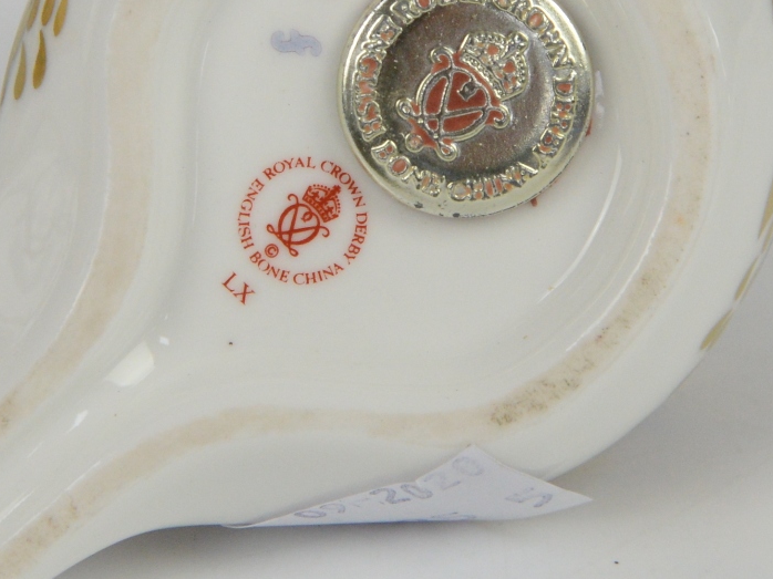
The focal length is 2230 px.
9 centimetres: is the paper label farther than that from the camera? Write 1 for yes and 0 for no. 1
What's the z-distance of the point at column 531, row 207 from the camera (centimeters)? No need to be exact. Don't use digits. Nineteen centimetres.
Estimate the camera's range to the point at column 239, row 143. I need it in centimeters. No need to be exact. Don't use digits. Nineteen centimetres.
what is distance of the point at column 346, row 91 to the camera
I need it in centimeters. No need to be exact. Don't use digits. Nineteen centimetres.
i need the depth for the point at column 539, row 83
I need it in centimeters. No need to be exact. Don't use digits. Nineteen centimetres.
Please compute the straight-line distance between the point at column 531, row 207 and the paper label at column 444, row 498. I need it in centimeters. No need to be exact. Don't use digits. Three centimetres.
